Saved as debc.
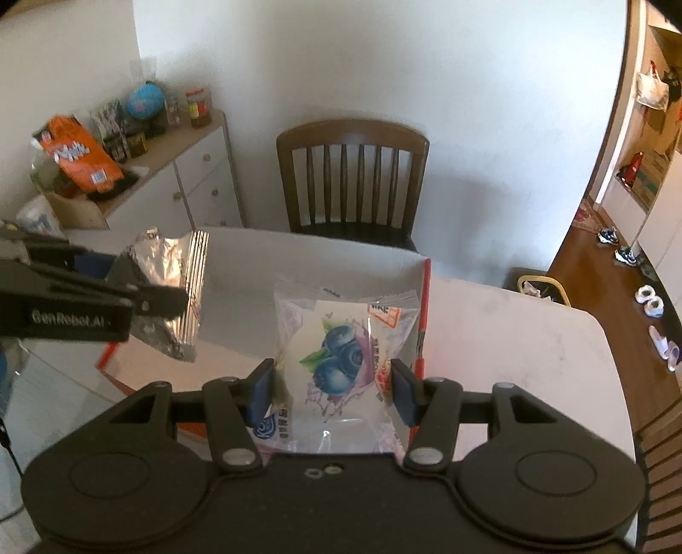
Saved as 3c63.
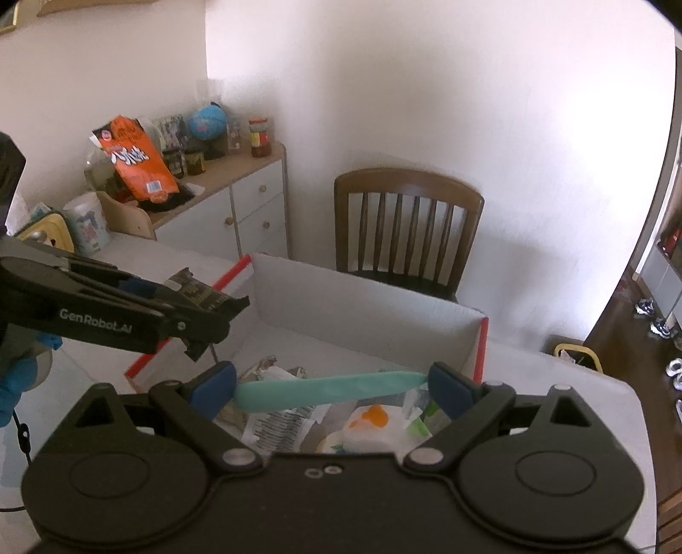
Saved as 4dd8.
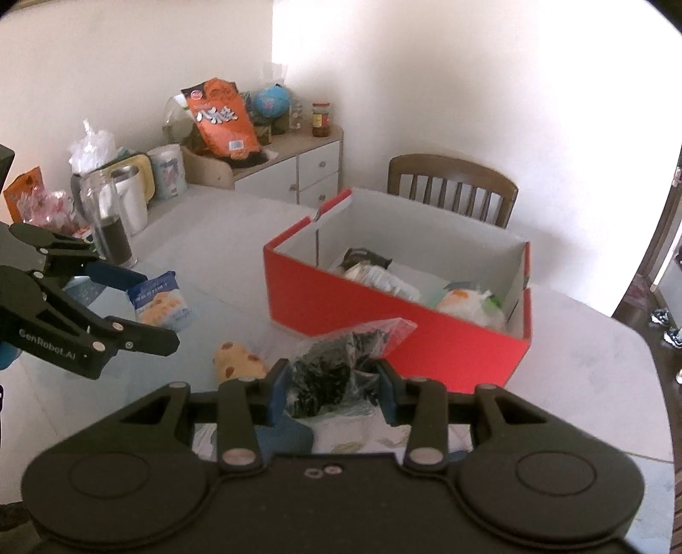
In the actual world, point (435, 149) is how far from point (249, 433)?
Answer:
~115.2 cm.
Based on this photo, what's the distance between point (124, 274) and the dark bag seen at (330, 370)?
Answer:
~18.7 cm.
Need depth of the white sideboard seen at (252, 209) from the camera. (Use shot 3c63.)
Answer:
~96.6 cm.
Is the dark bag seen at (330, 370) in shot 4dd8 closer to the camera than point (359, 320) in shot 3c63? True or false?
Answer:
True.
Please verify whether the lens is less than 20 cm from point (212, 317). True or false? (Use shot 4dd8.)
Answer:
False.
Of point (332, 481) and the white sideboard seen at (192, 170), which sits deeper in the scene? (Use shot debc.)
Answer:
The white sideboard seen at (192, 170).
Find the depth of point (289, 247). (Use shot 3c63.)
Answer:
~128.9 cm.
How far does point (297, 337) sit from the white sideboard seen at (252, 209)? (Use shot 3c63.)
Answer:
~68.1 cm.
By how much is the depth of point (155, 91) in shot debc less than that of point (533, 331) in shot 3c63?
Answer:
26.3 cm.
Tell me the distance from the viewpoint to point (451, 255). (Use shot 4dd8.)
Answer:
~43.9 cm.
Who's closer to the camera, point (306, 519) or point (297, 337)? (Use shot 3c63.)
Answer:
Point (306, 519).
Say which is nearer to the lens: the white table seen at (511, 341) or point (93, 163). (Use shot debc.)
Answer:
The white table seen at (511, 341).
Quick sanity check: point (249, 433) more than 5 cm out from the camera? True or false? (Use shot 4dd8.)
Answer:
True.
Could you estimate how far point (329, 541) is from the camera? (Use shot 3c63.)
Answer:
~3.6 cm.
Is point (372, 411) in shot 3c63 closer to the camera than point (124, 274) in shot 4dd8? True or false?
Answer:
False.
